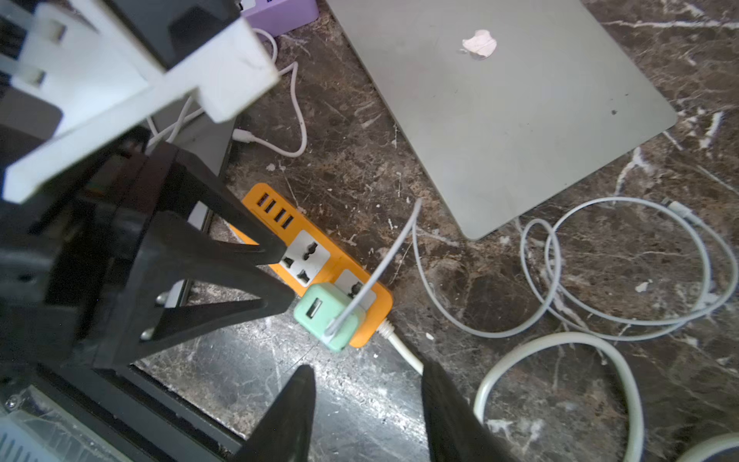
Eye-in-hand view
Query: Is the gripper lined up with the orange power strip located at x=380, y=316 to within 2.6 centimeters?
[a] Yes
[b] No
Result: b
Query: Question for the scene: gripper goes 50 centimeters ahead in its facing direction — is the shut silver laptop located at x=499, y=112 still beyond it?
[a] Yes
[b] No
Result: b
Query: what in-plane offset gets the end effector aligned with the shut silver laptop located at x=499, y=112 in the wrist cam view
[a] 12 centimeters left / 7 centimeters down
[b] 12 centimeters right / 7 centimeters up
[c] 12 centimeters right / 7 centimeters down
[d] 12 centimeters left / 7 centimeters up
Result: b
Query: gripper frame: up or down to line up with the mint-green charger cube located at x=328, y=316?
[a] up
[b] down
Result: b
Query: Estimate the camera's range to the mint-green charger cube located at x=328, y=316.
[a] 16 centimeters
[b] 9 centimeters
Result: a
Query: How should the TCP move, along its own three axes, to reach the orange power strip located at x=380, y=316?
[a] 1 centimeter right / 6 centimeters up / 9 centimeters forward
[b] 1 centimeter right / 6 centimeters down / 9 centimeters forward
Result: b
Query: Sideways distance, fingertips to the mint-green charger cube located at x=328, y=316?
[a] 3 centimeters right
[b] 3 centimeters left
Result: b
